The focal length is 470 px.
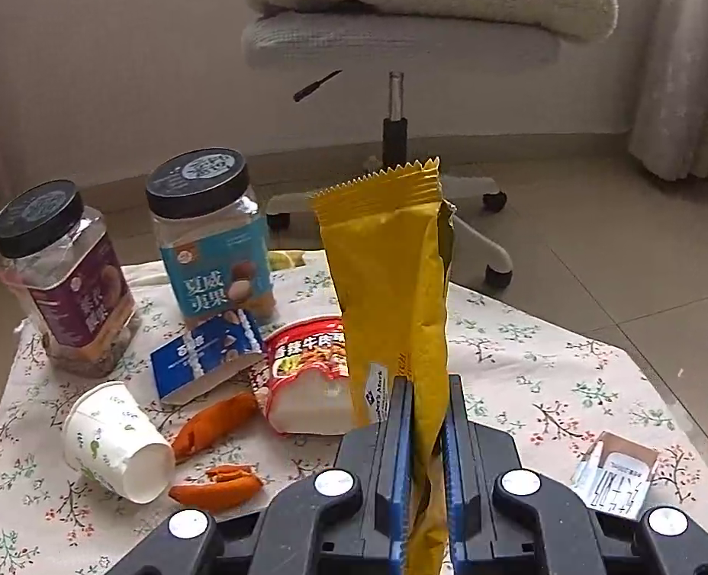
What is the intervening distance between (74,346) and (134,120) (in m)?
0.95

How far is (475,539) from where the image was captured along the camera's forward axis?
62 millimetres

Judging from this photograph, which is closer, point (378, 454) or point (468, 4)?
point (378, 454)

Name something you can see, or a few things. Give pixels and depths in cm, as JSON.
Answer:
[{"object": "long yellow foil snack wrapper", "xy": [395, 290], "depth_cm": 11.2}, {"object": "floral tabletop", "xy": [78, 543], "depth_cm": 27.7}]

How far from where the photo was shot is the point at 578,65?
4.077ft

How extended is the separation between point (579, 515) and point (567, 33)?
2.357 feet

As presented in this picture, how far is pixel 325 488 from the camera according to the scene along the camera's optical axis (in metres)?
0.07

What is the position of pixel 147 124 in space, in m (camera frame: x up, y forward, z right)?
(0.429, 1.137, -0.573)

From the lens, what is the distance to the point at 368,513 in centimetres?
7.1

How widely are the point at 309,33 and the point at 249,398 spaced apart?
463 millimetres

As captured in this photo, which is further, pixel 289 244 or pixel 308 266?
pixel 289 244

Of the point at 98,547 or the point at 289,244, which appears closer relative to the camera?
the point at 98,547

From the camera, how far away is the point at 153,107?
111.3cm

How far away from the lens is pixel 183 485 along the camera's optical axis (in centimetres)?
32.3

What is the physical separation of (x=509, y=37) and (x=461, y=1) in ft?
0.29

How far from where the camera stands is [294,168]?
130.0 centimetres

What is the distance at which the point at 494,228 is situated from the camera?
3.534 feet

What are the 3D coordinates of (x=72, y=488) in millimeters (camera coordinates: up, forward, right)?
(-164, 315, -241)
